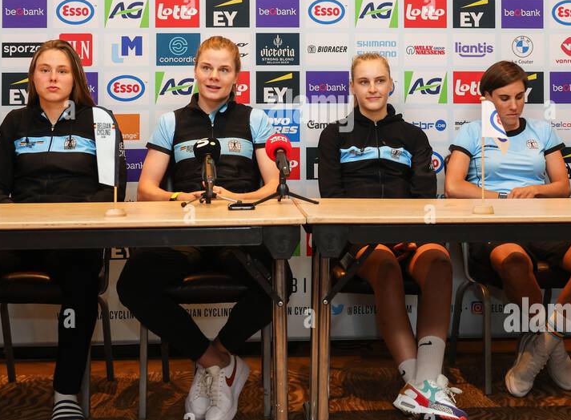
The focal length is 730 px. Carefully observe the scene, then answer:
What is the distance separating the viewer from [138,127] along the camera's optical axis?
330 centimetres

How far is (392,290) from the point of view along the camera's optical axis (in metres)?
2.46

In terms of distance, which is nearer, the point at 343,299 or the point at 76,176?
the point at 76,176

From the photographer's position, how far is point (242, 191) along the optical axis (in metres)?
2.85

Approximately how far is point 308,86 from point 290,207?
1.19m

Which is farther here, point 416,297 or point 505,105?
point 416,297

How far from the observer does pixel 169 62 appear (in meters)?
3.28

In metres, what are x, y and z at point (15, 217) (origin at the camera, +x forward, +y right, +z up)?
(2.03, -0.74, -0.02)

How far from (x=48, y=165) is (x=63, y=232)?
3.04 ft

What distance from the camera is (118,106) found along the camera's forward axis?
3.30 metres

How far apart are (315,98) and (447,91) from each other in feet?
2.01

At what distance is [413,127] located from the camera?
10.0 ft

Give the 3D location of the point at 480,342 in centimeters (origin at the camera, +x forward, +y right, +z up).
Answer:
(353, 93, -63)

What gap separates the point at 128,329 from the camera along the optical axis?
3383 mm

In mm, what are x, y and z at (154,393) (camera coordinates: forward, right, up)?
(2926, -506, -710)

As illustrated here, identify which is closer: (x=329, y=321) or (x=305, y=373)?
(x=329, y=321)

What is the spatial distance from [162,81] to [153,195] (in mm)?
752

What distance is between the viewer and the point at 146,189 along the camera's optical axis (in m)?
2.80

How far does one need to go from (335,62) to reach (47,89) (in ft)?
4.18

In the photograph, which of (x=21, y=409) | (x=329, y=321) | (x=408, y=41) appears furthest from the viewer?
(x=408, y=41)

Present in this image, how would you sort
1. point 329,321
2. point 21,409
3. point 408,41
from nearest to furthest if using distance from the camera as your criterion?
point 329,321 < point 21,409 < point 408,41

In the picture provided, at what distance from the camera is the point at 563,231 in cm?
201

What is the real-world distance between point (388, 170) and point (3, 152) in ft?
4.95
